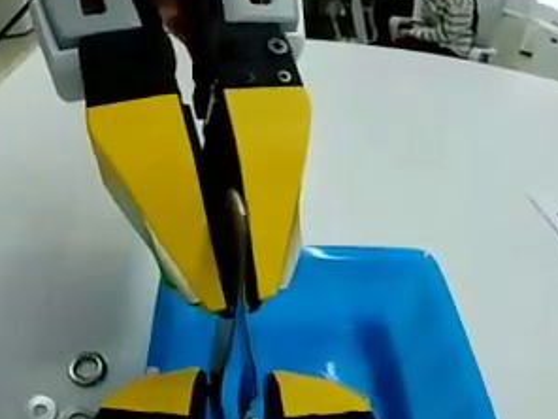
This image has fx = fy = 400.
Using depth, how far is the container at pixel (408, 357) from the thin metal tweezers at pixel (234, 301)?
approx 131 mm
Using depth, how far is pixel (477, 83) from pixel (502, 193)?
approx 358 mm
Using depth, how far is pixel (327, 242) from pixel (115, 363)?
approx 149 mm
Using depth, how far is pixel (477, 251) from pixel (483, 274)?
approx 23 mm
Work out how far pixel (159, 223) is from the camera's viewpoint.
Close to 75 mm.
